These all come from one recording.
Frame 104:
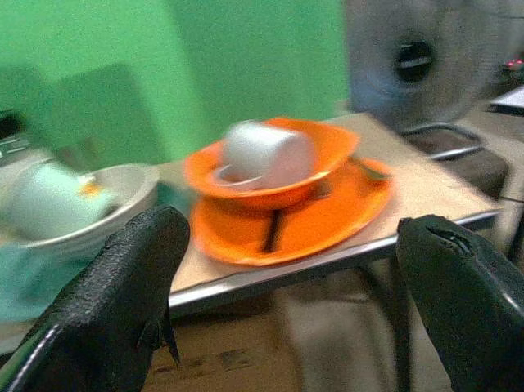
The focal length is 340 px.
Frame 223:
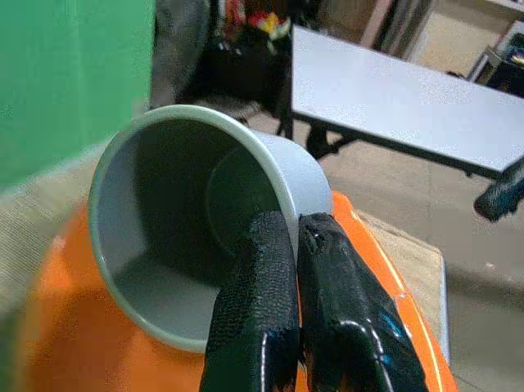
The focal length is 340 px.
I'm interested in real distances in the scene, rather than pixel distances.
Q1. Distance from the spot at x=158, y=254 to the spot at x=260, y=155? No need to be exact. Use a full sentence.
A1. The direct distance between the spot at x=260, y=155 and the spot at x=158, y=254 works out to 80 mm.

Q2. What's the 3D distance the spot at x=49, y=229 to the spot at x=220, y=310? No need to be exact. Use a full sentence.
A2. From the spot at x=49, y=229 to the spot at x=220, y=310 it is 220 mm.

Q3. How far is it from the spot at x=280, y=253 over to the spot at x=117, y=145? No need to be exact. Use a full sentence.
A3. The Euclidean distance from the spot at x=280, y=253 to the spot at x=117, y=145 measures 63 mm.

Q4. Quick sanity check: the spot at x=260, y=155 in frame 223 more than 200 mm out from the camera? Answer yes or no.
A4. No

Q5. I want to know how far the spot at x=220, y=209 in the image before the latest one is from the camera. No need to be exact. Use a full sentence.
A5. By my estimate, the spot at x=220, y=209 in the image before the latest one is 393 mm from the camera.

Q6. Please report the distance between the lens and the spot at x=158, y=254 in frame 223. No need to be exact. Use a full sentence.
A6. The estimated depth of the spot at x=158, y=254 in frame 223 from the camera is 145 mm.

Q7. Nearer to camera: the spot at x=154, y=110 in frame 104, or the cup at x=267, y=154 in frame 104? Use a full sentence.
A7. In the depth comparison of the spot at x=154, y=110 in frame 104 and the cup at x=267, y=154 in frame 104, the closer one is the cup at x=267, y=154 in frame 104.

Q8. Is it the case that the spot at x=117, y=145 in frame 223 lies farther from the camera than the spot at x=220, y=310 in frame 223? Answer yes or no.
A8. Yes

